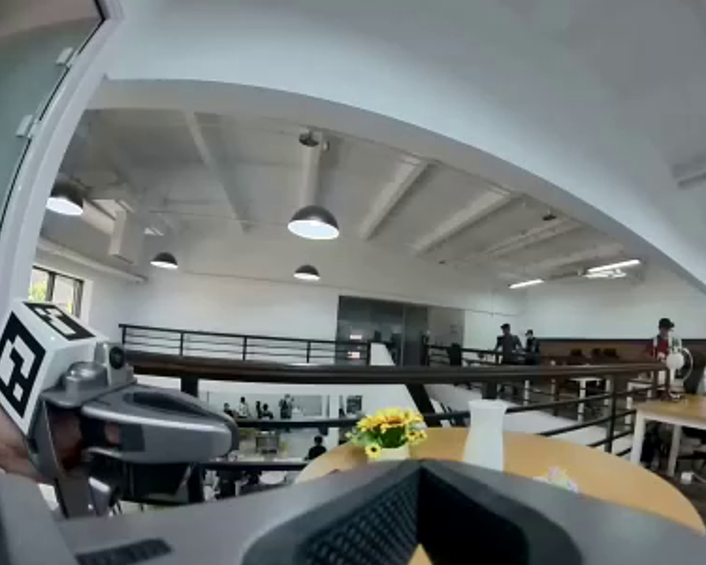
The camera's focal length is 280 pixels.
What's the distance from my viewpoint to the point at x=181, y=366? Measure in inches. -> Approximately 39.1 in.
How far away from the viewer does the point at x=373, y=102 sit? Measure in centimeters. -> Approximately 126.8 cm.
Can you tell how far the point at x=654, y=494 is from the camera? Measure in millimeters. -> Approximately 317 mm.
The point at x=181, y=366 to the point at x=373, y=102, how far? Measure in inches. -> Approximately 54.0 in.
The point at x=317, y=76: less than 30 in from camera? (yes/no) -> No.
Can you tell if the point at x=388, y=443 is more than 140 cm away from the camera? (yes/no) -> No.
